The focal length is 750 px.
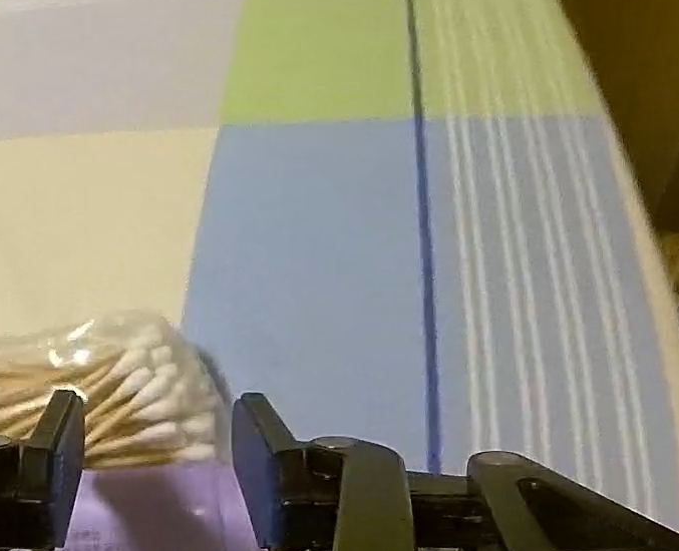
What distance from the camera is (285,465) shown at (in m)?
0.10

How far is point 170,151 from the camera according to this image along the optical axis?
270mm

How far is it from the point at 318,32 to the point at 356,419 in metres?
0.18

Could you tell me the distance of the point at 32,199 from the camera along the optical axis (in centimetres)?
25.7

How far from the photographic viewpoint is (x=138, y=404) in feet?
0.60

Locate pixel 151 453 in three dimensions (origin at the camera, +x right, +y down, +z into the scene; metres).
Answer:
(-0.046, 0.045, 0.181)

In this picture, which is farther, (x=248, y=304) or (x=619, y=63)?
(x=619, y=63)

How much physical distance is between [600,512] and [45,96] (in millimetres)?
280

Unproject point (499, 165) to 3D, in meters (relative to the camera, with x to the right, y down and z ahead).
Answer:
(0.058, -0.038, 0.262)

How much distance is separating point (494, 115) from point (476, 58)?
1.34 inches

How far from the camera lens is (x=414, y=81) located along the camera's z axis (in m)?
0.29

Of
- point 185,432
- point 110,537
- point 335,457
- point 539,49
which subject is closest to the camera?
point 335,457

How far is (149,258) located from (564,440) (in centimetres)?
14.3

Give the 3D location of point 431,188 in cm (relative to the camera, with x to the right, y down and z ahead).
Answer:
(3.2, -2.9, 25.6)

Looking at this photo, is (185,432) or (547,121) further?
(547,121)

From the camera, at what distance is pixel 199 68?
0.30 m

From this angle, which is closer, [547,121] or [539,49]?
[547,121]

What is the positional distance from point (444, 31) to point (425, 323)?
0.14 metres

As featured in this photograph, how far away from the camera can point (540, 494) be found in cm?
8.8

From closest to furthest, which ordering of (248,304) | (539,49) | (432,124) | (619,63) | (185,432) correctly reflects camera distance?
(185,432) < (248,304) < (432,124) < (539,49) < (619,63)

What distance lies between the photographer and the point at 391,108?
0.920 ft

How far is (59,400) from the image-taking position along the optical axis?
12.3 centimetres

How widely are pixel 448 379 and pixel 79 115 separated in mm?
178
